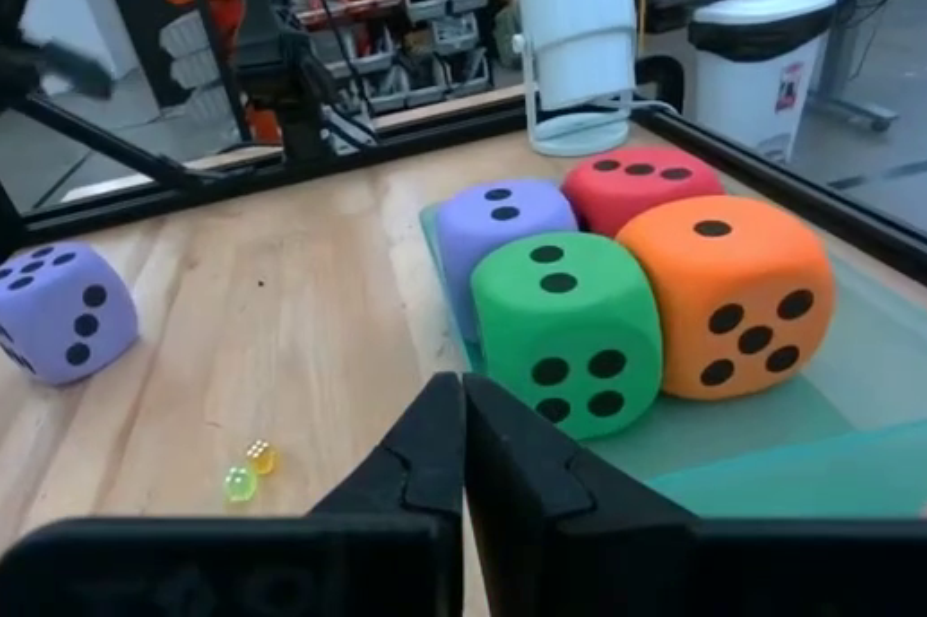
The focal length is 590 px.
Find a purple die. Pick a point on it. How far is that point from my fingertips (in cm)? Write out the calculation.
Where the fingertips would meet: at (460, 401), depth ≈ 10.9 cm
Purple die: at (52, 296), depth ≈ 39.5 cm
Forward = object depth − fingertip depth = 39.5 − 10.9 = 28.6 cm
Right of the fingertips ≈ -24.9 cm
Down from the fingertips ≈ -2.2 cm
Total distance = √(forward² + right² + down²) = √(28.6² + (-24.9)² + (-2.2)²) = 38.0 cm
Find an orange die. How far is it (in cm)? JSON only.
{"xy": [730, 255], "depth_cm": 26.1}
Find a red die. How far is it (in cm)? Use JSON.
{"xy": [632, 178], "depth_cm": 34.3}
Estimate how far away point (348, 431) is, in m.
0.333
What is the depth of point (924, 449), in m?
0.211
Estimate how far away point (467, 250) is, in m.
0.324
